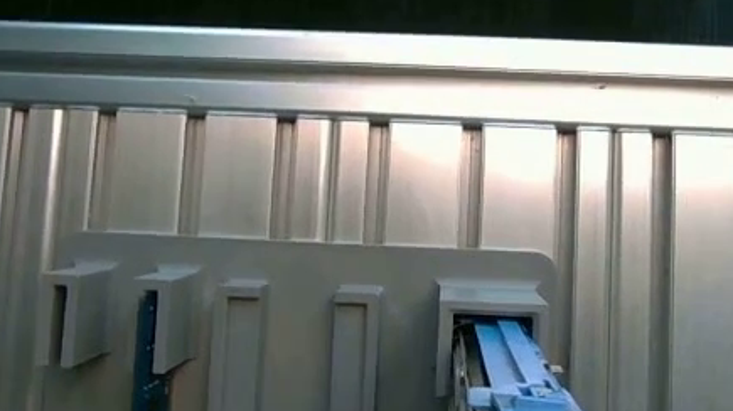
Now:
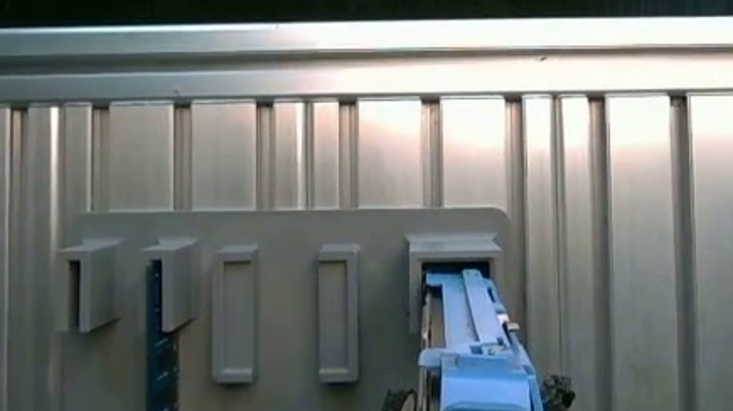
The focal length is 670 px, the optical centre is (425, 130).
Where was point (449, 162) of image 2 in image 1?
[489, 198]
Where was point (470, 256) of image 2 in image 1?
[510, 310]
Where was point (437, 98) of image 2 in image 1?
[480, 124]
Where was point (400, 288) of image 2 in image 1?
[427, 341]
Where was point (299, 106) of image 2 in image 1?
[324, 125]
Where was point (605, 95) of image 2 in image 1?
[672, 132]
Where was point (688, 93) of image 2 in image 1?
out of view
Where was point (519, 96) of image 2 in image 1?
[574, 128]
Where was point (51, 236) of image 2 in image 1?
[42, 255]
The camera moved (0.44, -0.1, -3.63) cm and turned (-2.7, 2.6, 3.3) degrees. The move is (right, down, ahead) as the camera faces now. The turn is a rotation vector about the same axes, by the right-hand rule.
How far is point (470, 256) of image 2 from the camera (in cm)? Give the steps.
Same point in image 1: (510, 310)
Lens distortion: small
Without the rotation = (510, 310) rotated by (2.7, -2.6, -3.3) degrees = (488, 272)
Shift in x = 488 - 470 = 18 px
Pixels from centre = 488 - 425 = 63 px
Depth = (focal length · move right - pixels from centre · move ahead) / shift = (670 · 0.44 - 63 · (-3.63)) / 18 = (294.8 - (-228.69)) / 18 = 523.49 / 18 = 29.1 cm
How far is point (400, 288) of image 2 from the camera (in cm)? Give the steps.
Same point in image 1: (427, 341)
Lens distortion: small
Without the rotation = (427, 341) rotated by (2.7, -2.6, -3.3) degrees = (408, 307)
Shift in y = 307 - 288 = 19 px
Pixels from centre = 307 - 130 = 177 px
Depth = (focal length · move down - pixels from centre · move ahead) / shift = (670 · (-0.1) - 177 · (-3.63)) / 19 = (-67 - (-642.51)) / 19 = 575.51 / 19 = 30.3 cm
